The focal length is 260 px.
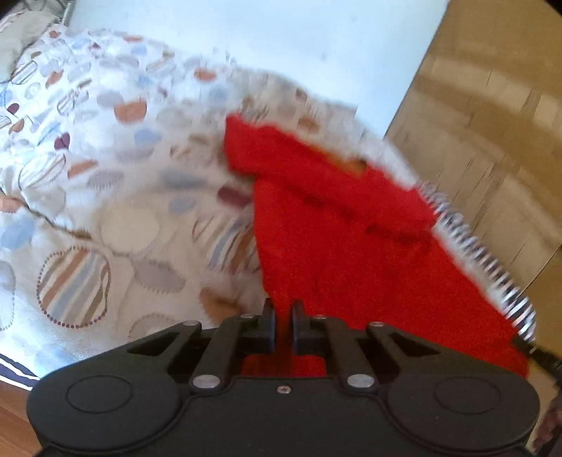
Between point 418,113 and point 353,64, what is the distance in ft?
1.625

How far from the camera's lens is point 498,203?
0.799m

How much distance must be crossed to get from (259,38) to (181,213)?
1.433 m

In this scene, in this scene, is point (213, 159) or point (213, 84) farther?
point (213, 84)

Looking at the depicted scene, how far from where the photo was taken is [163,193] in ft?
0.913

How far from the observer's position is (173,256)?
230 mm

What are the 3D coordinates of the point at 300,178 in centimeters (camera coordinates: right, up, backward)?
(2.2, 9.2, -36.8)

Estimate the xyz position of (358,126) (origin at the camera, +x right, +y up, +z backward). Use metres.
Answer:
(0.249, 0.397, -0.813)

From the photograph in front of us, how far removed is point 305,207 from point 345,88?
1.455 meters

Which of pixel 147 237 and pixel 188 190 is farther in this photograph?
pixel 188 190

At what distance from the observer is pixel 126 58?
0.460 m

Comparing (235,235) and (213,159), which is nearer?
(235,235)

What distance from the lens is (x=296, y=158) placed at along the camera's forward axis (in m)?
0.410

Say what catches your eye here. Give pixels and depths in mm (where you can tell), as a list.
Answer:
- red garment (351, 246)
- white patterned quilt (105, 176): 258 mm

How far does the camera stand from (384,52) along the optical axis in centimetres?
124.4

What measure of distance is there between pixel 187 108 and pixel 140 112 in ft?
0.372

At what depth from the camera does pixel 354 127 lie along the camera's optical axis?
795 mm

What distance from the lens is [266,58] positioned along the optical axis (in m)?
1.241
